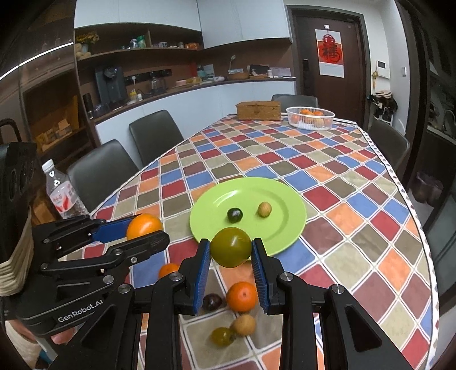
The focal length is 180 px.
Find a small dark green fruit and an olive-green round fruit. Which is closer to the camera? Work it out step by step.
Small dark green fruit: at (234, 215), depth ≈ 31.7 cm
Olive-green round fruit: at (231, 246), depth ≈ 10.9 cm
Comparison: 10.9 < 31.7
Closer to the camera: olive-green round fruit
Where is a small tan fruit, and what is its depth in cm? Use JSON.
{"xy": [264, 210], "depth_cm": 31.7}
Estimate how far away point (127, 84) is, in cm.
116.4
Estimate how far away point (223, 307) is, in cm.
20.4
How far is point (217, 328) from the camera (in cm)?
16.7
